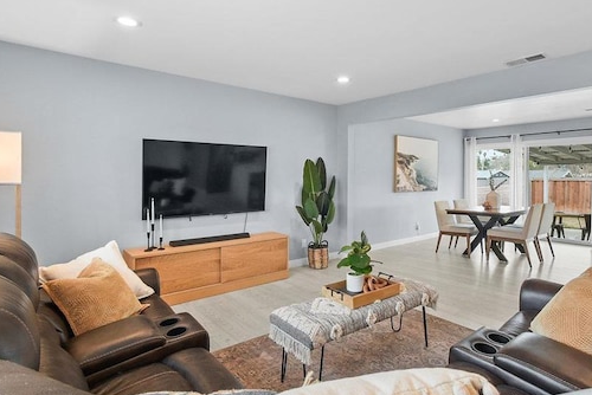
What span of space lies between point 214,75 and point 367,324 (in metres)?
3.03

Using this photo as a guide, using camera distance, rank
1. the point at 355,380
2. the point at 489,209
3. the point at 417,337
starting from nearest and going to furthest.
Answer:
the point at 355,380 → the point at 417,337 → the point at 489,209

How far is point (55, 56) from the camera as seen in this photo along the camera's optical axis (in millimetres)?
3246

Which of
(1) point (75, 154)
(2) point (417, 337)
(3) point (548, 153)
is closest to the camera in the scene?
(2) point (417, 337)

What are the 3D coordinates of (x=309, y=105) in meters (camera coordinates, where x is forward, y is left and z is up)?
(5.02, -0.21, 1.36)

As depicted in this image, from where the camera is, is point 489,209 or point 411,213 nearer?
point 489,209

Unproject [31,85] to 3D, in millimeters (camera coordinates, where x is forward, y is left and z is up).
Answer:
(3168, 2319, 995)

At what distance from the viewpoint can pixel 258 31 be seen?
2.61 meters

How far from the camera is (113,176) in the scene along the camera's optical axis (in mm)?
3612

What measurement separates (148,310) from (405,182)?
5349mm

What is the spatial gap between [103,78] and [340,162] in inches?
128

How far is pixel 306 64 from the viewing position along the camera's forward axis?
11.1 ft

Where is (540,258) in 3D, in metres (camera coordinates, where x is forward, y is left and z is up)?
(4.98, -3.65, -0.90)

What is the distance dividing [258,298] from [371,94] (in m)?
2.92

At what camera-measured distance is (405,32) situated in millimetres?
2563

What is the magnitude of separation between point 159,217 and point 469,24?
3.40 metres

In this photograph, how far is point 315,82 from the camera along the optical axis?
4.01m

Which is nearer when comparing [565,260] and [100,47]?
[100,47]

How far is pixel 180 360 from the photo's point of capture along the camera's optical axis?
1638mm

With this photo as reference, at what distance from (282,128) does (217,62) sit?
5.06 ft

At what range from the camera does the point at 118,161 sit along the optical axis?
11.9 feet

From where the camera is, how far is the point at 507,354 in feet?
4.67

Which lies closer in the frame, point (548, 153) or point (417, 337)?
point (417, 337)
